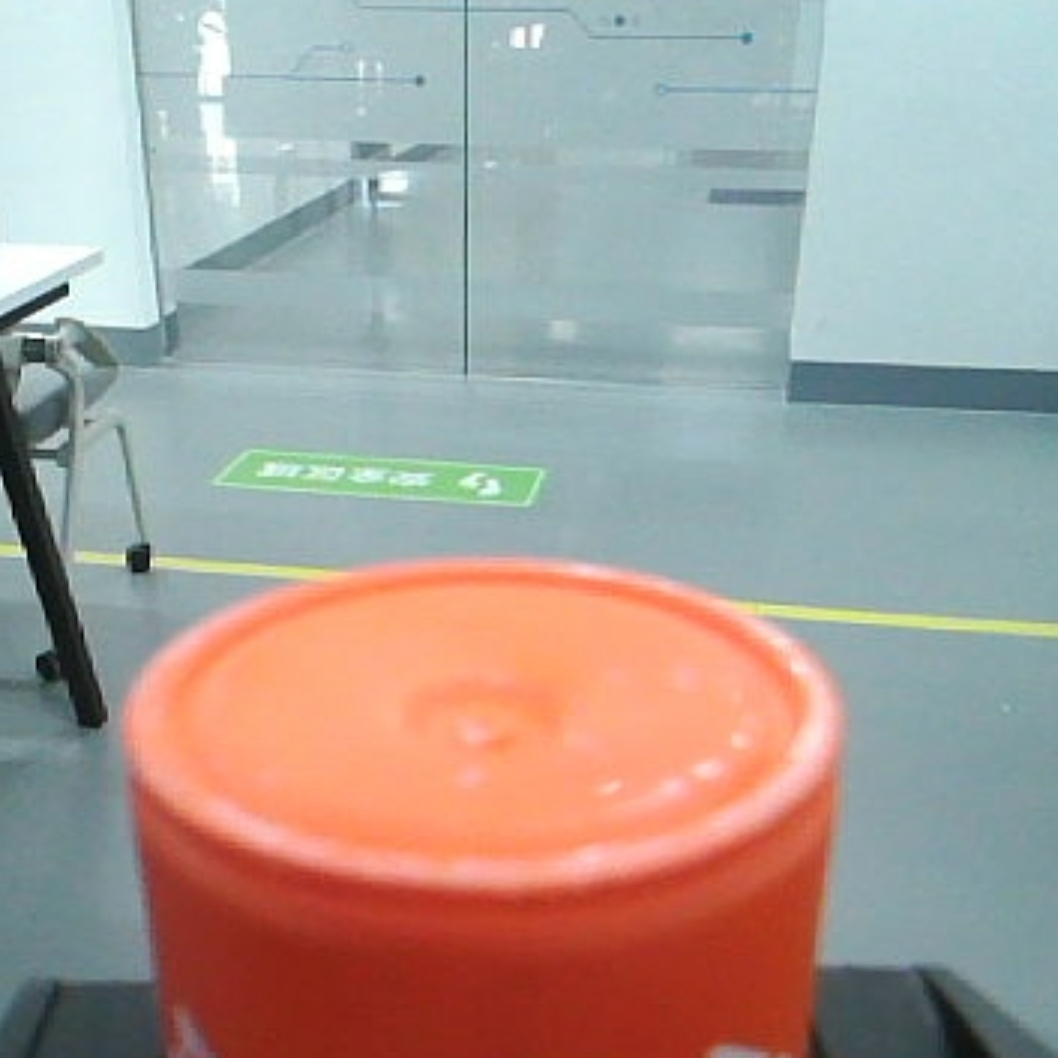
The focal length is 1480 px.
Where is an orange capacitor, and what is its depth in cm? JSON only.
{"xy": [487, 987], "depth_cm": 7.2}
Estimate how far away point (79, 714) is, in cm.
231.8
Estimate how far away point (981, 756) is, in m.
2.237
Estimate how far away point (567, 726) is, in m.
0.084
